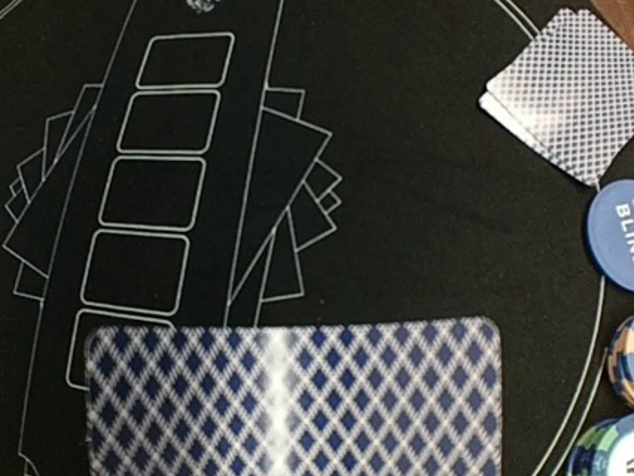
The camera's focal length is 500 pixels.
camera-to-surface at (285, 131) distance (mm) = 210
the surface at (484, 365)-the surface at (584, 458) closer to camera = surface at (484, 365)
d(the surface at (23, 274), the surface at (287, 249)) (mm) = 124
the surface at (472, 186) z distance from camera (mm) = 194
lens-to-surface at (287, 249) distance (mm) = 193
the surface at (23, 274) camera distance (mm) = 201
